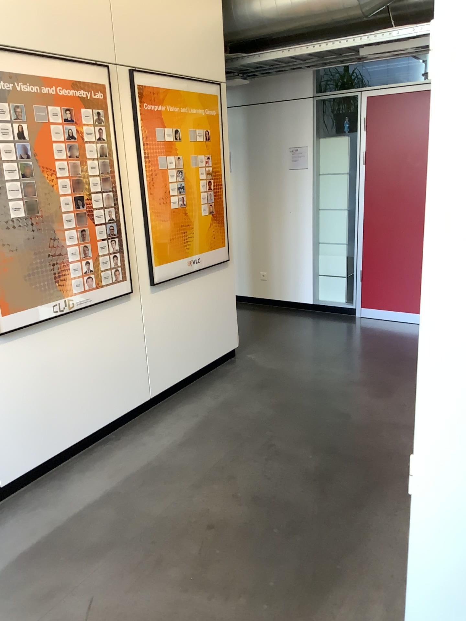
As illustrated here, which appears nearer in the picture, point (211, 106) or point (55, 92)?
point (55, 92)

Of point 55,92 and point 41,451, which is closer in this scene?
point 55,92

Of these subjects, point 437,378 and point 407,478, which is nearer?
point 437,378

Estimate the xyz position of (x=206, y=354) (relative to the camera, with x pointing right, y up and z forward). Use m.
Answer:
(-0.20, -0.40, 4.04)

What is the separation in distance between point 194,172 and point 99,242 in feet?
3.34

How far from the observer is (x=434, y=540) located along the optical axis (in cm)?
104

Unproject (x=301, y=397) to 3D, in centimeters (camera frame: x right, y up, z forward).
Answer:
(48, -65, 357)

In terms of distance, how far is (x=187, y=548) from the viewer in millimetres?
2211

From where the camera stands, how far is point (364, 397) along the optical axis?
353cm

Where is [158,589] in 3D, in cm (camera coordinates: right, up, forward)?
(-29, -111, 200)

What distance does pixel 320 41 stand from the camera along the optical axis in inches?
169

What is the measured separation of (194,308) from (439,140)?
309 centimetres

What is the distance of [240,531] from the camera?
90.5 inches

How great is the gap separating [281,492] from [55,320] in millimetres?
1468

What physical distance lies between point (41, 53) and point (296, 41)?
2.63 meters

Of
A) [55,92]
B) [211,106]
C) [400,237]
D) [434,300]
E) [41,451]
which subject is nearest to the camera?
[434,300]

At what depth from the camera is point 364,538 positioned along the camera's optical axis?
221 centimetres

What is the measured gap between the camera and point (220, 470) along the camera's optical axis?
2.77 meters

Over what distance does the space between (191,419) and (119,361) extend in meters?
0.60

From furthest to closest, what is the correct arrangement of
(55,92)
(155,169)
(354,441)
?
1. (155,169)
2. (354,441)
3. (55,92)

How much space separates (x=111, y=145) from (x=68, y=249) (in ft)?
2.26

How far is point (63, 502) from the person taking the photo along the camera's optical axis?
256 centimetres

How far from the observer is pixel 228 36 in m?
4.21
